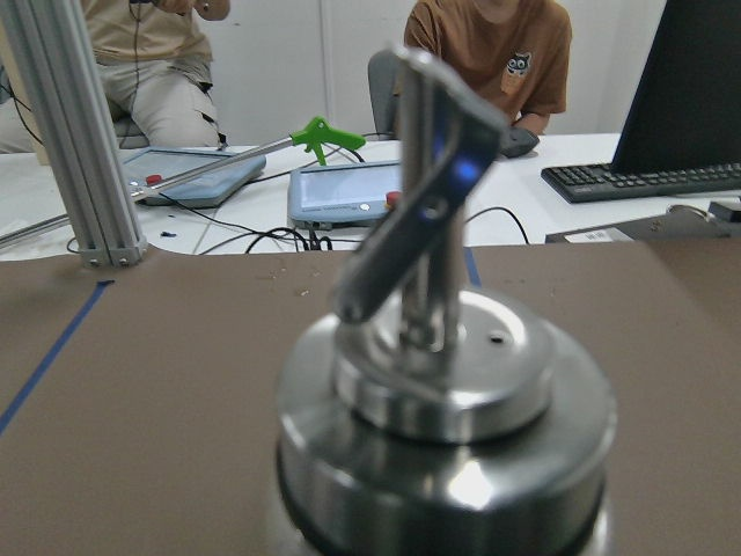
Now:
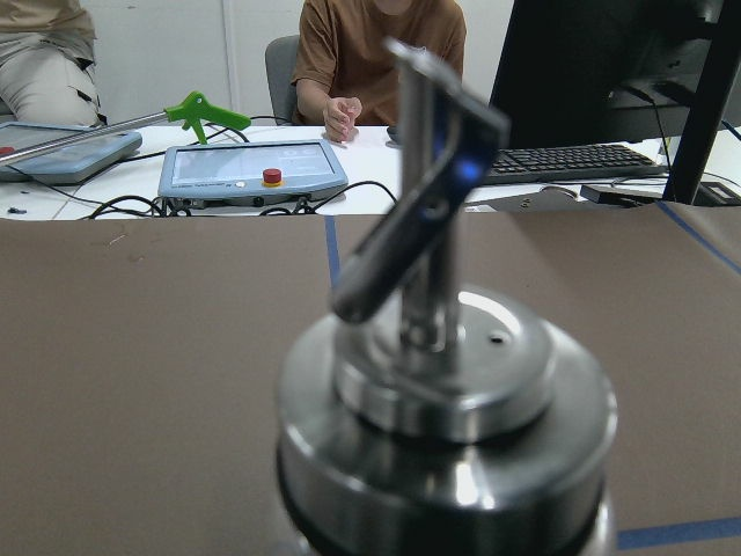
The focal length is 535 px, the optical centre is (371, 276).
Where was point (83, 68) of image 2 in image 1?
[205, 91]
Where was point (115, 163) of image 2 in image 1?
[244, 185]
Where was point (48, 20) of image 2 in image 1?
[173, 47]
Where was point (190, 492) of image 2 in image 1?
hidden
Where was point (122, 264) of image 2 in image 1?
[288, 298]
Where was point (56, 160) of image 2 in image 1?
[197, 186]
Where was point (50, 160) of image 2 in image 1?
[192, 186]
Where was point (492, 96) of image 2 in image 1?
[625, 123]
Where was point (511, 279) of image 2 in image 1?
[657, 316]
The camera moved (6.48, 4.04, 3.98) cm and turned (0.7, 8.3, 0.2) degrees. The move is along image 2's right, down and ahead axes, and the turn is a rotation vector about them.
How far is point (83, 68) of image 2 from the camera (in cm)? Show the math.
In image 1: (205, 91)
Lens distortion: small
Corrected for the turn = (205, 91) rotated by (-0.7, -8.3, -0.2) degrees = (116, 88)
Parallax in x = 116 − 83 = 33 px
Pixels from centre = 116 − 371 = -255 px
Depth = (focal length × move right − pixels from centre × move ahead) / parallax = (535 × 6.48 − (-255) × 3.98) / 33 = (3466.8 − (-1014.9)) / 33 = 4481.7 / 33 = 135.8 cm
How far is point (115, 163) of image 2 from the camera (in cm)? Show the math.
In image 1: (244, 185)
Lens distortion: small
Corrected for the turn = (244, 185) rotated by (-0.7, -8.3, -0.2) degrees = (159, 188)
Parallax in x = 159 − 115 = 44 px
Pixels from centre = 159 − 371 = -212 px
Depth = (focal length × move right − pixels from centre × move ahead) / parallax = (535 × 6.48 − (-212) × 3.98) / 44 = (3466.8 − (-843.76)) / 44 = 4310.56 / 44 = 98.0 cm
